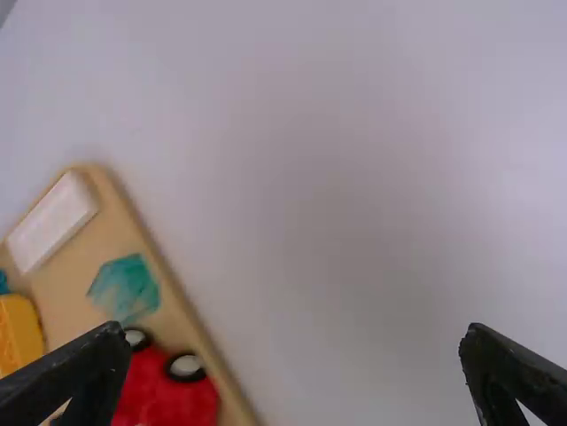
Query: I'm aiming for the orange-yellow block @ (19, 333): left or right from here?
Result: left
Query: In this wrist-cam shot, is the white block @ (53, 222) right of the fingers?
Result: no
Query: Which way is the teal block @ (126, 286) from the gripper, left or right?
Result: left
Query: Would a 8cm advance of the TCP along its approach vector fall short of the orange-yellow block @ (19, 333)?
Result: yes
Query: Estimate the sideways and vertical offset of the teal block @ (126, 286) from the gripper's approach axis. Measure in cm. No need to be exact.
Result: 10cm left, 6cm down
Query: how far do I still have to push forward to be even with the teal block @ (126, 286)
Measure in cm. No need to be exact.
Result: 10cm
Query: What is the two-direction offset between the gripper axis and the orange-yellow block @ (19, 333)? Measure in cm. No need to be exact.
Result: 22cm left, 13cm down
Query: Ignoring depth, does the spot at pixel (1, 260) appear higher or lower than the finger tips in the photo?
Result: higher
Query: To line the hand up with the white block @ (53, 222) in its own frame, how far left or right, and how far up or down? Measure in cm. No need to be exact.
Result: 17cm left, 4cm down
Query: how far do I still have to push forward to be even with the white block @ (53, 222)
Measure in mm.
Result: 145mm
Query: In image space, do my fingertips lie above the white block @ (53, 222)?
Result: no
